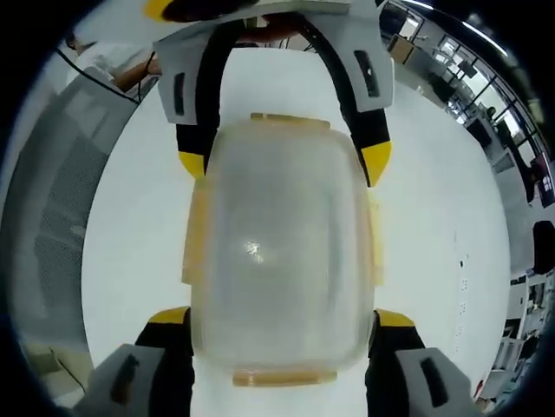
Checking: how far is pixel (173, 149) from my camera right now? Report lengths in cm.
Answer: Approximately 19.1 centimeters.
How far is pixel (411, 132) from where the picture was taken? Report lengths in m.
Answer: Looks like 0.250 meters.
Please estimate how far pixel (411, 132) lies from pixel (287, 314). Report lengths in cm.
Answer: About 36.8 centimeters, straight-line.
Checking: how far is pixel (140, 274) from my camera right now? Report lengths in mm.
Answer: Approximately 148 millimeters.
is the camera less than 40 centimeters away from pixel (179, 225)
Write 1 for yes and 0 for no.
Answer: 1
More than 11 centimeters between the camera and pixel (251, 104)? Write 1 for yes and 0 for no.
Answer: 1
